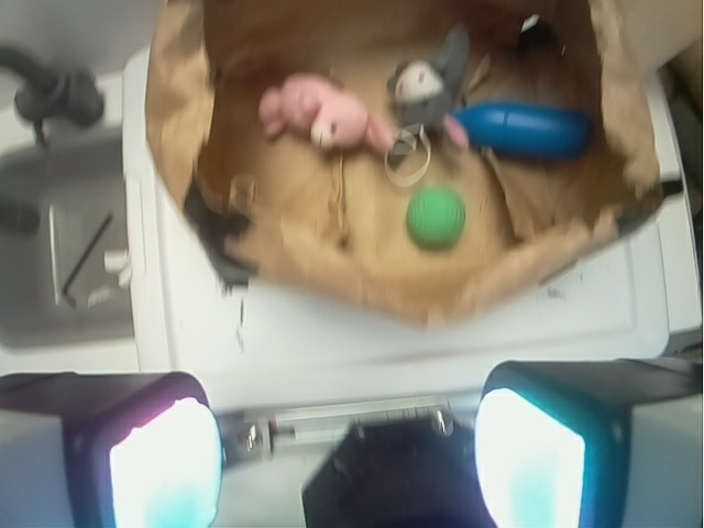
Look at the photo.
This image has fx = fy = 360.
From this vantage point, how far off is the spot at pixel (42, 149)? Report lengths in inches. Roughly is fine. Somewhere near 14 inches.
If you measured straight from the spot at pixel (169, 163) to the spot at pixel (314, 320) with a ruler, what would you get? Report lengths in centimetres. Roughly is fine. The distance is about 16 centimetres.
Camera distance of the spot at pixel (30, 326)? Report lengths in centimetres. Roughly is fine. Close to 34 centimetres.
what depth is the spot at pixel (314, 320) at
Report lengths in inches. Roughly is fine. 11 inches from the camera.
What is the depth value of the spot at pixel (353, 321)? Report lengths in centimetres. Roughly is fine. Roughly 28 centimetres.
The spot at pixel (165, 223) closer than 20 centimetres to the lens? Nope
